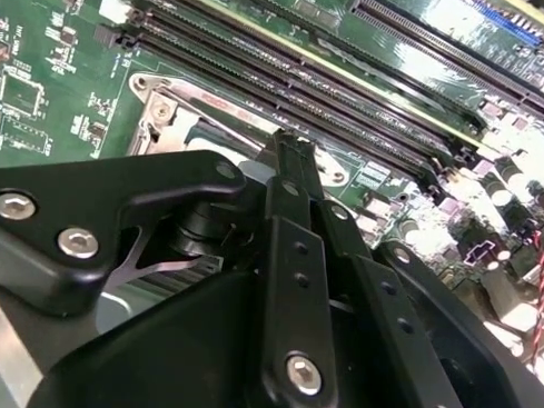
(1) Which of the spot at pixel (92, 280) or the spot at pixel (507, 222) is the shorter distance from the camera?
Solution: The spot at pixel (92, 280)
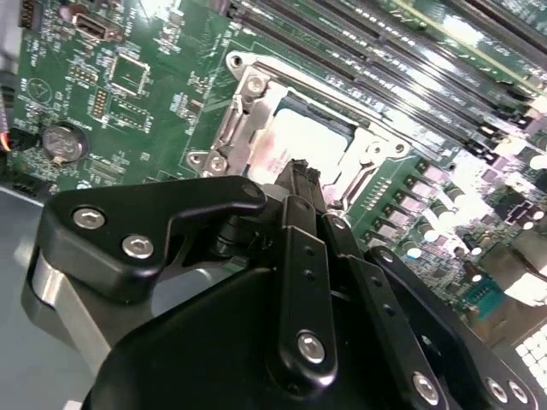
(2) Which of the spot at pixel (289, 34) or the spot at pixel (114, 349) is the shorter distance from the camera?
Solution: The spot at pixel (114, 349)
